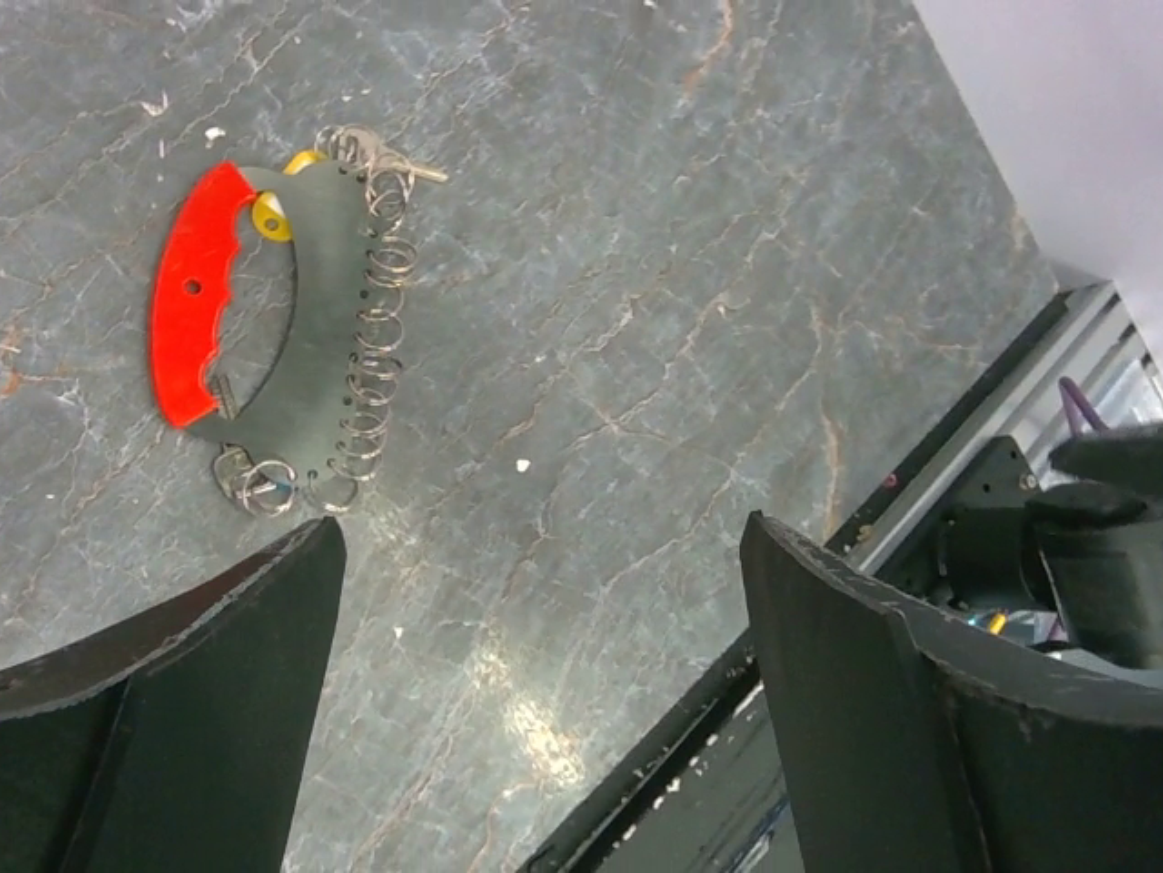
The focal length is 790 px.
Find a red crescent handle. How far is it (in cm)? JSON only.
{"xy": [200, 244], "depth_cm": 33.0}
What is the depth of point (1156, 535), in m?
0.37
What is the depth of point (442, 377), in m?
0.38
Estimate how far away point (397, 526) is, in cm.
35.6
